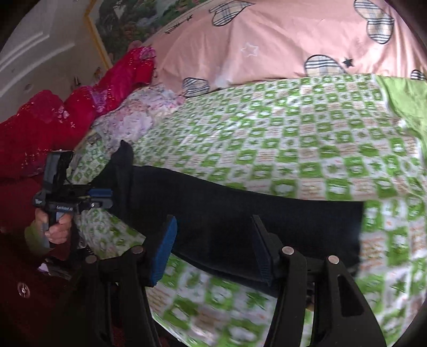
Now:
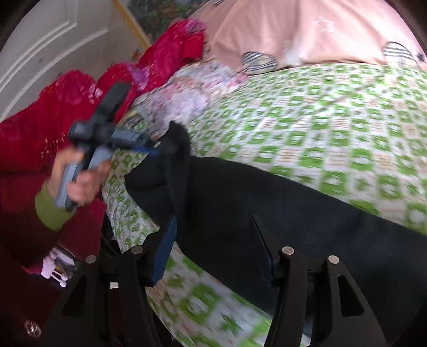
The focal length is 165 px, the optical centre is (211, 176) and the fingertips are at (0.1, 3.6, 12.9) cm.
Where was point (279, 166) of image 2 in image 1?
[188, 168]
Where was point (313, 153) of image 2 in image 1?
[212, 157]
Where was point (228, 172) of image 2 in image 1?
[154, 174]
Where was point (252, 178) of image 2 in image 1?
[167, 178]
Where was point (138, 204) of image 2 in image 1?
[106, 209]
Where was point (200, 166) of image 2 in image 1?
[138, 172]
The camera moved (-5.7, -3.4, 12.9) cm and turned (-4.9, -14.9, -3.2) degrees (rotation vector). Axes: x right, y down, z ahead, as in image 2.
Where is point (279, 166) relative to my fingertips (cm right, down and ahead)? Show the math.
In image 1: (188, 168)
Lens distortion: too large to triangulate
Depth by eye ≈ 23.0 cm
Right of the camera ≈ 10.1 cm
Down from the camera ≈ -1.4 cm
From the fingertips = (right, down, depth) - fingertips = (10.1, -1.4, 23.0) - (0.1, 3.6, 12.9) = (10.0, -5.0, 10.1) cm
Would closing now pinch that exact spot? no
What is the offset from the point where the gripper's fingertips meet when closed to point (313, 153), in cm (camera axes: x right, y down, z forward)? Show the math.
In image 1: (212, 157)
Lens distortion: too large to triangulate
Depth by eye ≈ 21.1 cm
Right of the camera ≈ 15.3 cm
Down from the camera ≈ -3.4 cm
From the fingertips = (right, down, depth) - fingertips = (15.3, -3.4, 21.1) - (0.1, 3.6, 12.9) = (15.2, -7.0, 8.2) cm
Would closing now pinch that exact spot? no
